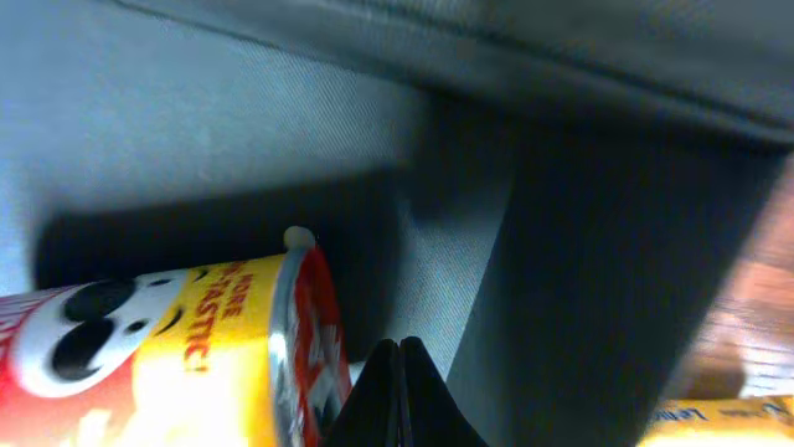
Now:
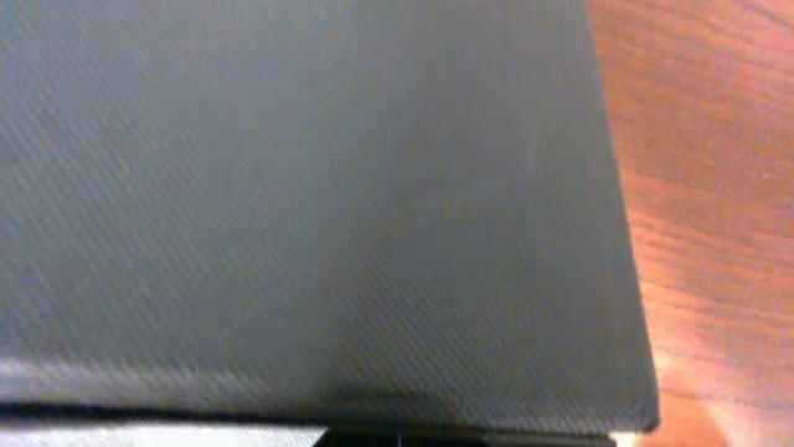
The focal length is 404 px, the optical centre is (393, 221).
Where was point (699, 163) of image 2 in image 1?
out of view
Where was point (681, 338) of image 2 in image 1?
out of view
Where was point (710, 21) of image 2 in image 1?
out of view
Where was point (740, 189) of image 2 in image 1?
out of view
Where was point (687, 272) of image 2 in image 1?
out of view
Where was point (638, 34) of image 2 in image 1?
out of view
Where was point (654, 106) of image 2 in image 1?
out of view
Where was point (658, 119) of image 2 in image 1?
out of view
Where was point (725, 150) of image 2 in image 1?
out of view
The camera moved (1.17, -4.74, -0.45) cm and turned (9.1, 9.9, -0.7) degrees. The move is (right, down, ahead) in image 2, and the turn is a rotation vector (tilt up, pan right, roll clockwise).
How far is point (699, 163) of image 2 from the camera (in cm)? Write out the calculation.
In image 1: out of view, so can't triangulate
Estimated depth ≈ 15.3 cm
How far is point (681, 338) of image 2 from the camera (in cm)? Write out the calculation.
In image 1: out of view, so can't triangulate
Estimated depth ≈ 16.1 cm
